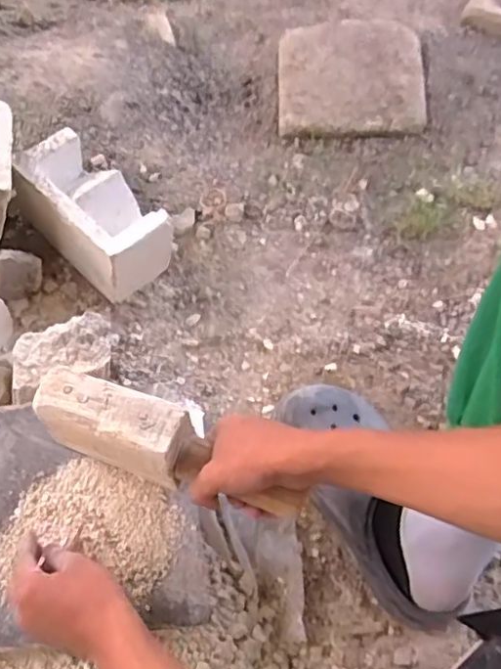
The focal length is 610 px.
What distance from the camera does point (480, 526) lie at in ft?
1.35

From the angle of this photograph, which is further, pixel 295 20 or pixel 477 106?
pixel 295 20

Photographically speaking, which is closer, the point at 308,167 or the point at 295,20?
the point at 308,167

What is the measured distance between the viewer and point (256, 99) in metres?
0.96

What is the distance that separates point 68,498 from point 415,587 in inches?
13.43

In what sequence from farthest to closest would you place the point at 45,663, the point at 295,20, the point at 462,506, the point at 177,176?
1. the point at 295,20
2. the point at 177,176
3. the point at 45,663
4. the point at 462,506

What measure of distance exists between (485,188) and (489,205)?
2.6 cm

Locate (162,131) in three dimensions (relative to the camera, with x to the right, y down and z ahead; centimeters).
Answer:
(-13.7, -29.6, 93.2)

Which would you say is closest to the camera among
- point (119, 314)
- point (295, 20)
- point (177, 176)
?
point (119, 314)

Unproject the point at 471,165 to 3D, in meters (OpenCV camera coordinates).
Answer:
(0.286, -0.220, 0.902)

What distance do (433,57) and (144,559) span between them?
31.99 inches

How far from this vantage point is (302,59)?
3.086ft

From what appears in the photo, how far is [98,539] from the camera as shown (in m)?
0.56

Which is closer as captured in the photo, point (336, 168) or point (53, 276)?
point (53, 276)

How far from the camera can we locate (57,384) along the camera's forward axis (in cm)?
52.8

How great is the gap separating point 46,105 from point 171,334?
0.42m

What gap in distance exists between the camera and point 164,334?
77.6 cm

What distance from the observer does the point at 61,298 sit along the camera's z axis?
78.3cm

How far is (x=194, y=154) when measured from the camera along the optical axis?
0.91m

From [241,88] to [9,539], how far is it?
0.74m

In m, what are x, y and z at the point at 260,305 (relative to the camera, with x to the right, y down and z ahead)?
(0.007, -0.033, 0.807)

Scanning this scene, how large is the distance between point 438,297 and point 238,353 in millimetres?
263

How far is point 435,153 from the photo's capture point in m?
0.91
